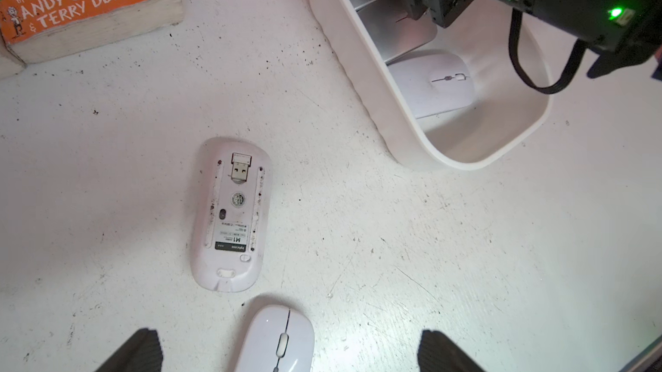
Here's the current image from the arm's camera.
Prompt: How wide does the hand have to open to take the flipped mouse?
Options: 2.5 cm | 5.3 cm | 1.1 cm
Response: 5.3 cm

